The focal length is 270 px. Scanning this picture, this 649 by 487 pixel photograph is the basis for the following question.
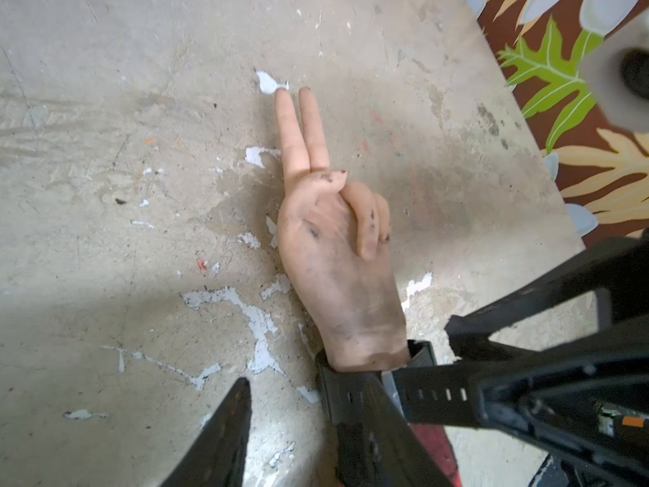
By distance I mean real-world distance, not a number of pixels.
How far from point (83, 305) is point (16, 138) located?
0.089 m

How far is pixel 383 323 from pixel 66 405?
15.5 cm

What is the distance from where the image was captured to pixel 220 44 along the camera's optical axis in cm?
21.7

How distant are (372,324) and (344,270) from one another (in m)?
0.031

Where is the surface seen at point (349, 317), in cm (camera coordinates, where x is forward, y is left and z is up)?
(14.8, -1.3, -3.7)

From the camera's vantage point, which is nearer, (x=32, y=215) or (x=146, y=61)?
(x=32, y=215)

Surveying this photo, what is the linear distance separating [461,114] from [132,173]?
42.9 cm

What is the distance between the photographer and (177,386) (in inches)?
5.52

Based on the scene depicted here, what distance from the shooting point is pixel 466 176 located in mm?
364

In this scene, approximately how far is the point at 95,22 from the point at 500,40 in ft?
2.526

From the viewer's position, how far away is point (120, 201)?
0.149 m

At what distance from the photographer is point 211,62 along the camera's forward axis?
208mm

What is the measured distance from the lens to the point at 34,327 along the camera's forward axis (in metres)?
0.117

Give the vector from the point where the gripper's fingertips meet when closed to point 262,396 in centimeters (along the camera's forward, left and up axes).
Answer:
(6.5, 3.2, -3.6)

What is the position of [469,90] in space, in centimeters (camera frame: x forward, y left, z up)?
(45.3, -23.3, 23.2)

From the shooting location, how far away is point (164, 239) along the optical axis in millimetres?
156

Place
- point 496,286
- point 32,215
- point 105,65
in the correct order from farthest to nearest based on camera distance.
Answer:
point 496,286 > point 105,65 > point 32,215

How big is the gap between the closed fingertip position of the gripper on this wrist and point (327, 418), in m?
0.100

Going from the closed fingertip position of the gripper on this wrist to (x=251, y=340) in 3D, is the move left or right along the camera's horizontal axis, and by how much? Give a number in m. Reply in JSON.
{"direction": "left", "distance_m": 0.040}

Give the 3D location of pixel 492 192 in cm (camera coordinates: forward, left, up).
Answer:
(38.9, -23.0, 6.6)

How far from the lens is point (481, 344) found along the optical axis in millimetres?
129

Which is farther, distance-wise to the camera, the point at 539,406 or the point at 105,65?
the point at 105,65

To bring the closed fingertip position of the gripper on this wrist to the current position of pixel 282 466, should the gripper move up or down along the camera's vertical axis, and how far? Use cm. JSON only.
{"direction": "down", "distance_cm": 7.0}

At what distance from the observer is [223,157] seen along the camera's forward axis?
0.191 m

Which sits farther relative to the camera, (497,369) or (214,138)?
(214,138)

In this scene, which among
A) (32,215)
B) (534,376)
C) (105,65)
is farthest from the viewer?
(105,65)

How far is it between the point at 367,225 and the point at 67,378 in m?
0.163
